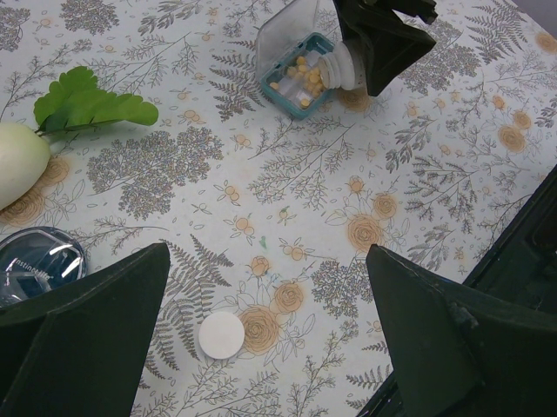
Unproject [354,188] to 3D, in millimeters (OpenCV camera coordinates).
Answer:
(90, -25, 370)

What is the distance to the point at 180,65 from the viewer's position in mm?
379

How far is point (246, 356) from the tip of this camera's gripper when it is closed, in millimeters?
181

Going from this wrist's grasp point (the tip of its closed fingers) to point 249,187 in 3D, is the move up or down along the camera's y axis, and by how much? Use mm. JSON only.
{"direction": "up", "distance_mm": 43}

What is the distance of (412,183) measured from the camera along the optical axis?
0.386 metres

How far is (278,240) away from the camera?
33.4 cm

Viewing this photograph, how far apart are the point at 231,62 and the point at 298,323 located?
11.67 inches

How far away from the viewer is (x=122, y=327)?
104 millimetres

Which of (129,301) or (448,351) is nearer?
(448,351)

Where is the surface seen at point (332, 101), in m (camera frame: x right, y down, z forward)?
(0.071, -0.131, 0.403)

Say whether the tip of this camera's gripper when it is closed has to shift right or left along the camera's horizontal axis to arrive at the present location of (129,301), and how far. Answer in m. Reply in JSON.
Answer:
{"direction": "left", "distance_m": 0.045}

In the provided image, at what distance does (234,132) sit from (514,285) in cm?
34.8

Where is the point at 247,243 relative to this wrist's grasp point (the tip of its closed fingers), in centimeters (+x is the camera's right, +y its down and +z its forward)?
(-2.2, 1.3, 17.8)

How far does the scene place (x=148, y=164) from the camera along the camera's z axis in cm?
33.4

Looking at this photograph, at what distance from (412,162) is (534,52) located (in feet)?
1.033

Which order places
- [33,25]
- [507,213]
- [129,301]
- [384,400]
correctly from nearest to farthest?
[129,301] → [384,400] → [33,25] → [507,213]

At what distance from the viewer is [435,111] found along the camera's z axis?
0.430 m

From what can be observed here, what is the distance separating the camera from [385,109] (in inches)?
16.34

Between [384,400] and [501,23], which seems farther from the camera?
[501,23]

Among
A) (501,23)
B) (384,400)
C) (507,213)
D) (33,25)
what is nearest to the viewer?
(384,400)

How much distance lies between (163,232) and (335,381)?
0.206 m

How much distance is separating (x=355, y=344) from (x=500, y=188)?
0.268m

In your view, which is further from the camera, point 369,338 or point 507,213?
point 507,213

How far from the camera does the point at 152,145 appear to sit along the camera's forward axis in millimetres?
341

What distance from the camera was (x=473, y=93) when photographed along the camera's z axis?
17.89 inches

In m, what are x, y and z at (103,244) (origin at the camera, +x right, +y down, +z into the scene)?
(-0.150, 0.029, 0.301)

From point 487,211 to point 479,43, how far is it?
268mm
